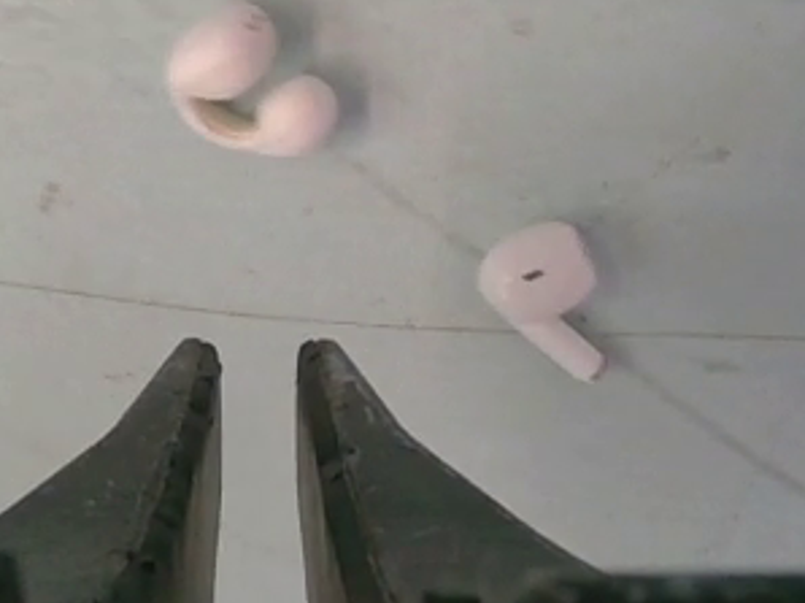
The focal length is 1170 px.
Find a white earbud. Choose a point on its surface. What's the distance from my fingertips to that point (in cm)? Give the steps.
Where the fingertips would meet: pixel (252, 363), depth ≈ 14.9 cm
White earbud: pixel (538, 277), depth ≈ 18.9 cm
Forward = object depth − fingertip depth = 18.9 − 14.9 = 4.0 cm
Right of the fingertips ≈ 4.6 cm
Down from the fingertips ≈ -0.9 cm
Total distance = √(forward² + right² + down²) = √(4.0² + 4.6² + (-0.9)²) = 6.2 cm
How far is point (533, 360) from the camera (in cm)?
20.4
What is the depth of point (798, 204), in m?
0.182
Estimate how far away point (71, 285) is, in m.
0.214
